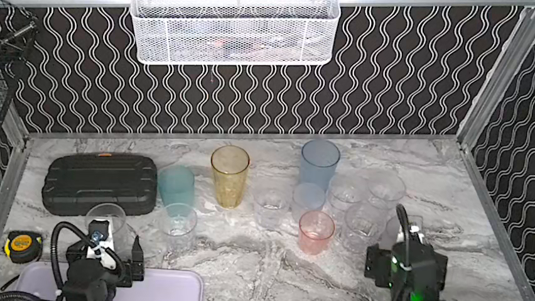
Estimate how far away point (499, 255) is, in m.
1.010
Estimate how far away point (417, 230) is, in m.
0.807
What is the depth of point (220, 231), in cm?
104.3
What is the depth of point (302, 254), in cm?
101.1
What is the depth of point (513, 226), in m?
1.077
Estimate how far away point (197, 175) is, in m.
1.153
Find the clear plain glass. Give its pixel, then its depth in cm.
(272, 199), 107.5 cm
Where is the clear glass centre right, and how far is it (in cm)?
(349, 198), 108.5 cm
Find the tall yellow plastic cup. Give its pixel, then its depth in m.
(230, 171), 0.975 m
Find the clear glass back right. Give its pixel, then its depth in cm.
(386, 187), 107.0 cm
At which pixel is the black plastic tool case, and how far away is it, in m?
(127, 185), 1.025 m
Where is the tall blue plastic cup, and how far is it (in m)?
(319, 158), 0.983 m
